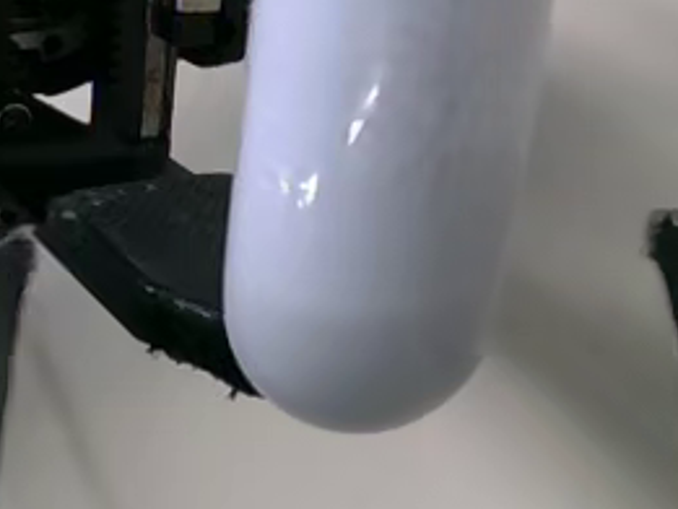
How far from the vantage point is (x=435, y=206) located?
7.1 centimetres

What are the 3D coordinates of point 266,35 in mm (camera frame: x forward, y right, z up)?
(74, -6, 16)

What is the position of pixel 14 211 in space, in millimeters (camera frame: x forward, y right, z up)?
(143, -47, 6)

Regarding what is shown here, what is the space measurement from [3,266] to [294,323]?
0.03 m

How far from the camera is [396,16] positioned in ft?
0.22

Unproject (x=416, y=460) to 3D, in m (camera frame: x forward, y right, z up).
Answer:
(0.221, 0.016, -0.043)

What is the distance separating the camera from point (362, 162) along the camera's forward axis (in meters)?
0.07

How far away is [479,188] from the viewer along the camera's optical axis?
0.07 m

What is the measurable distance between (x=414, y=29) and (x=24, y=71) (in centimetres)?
8.9

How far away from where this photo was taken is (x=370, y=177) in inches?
2.75

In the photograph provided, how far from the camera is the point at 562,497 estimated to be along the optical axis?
200 mm

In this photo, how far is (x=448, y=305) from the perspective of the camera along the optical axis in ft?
0.25

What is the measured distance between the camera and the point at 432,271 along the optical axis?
0.238 feet

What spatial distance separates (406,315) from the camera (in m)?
0.07
